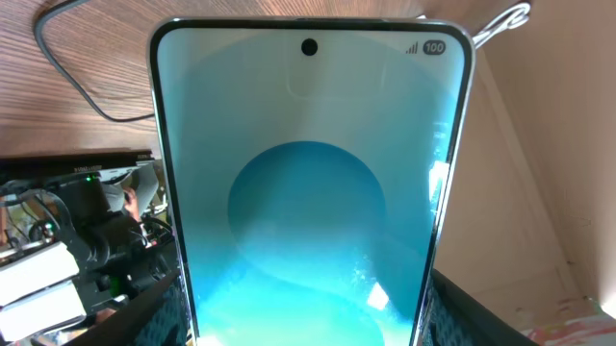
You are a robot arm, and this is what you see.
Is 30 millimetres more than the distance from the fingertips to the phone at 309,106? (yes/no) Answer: no
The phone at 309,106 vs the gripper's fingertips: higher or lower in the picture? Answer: higher
